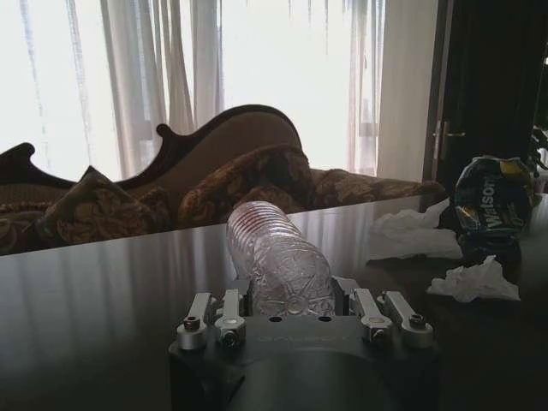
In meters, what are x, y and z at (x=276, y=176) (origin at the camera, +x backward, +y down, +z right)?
(-1.591, -0.150, 0.012)

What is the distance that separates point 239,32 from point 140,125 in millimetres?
935

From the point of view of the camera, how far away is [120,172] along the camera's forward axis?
204.7 cm

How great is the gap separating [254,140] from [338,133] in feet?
4.373

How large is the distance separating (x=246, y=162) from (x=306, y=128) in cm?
126.3

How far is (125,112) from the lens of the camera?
2005 millimetres

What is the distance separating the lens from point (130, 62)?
77.61 inches

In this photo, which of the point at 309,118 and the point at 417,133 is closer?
the point at 417,133

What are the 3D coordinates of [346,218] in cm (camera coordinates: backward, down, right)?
(-51.9, 1.6, 11.1)

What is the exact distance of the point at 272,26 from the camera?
2412 mm

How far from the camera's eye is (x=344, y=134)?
2936mm

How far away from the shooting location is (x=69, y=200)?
117.0 cm

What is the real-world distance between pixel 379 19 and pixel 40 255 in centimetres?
317.4

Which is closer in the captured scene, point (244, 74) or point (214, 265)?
point (214, 265)

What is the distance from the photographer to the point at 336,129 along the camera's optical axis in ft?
9.356

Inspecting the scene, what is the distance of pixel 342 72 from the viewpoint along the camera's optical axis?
109.47 inches
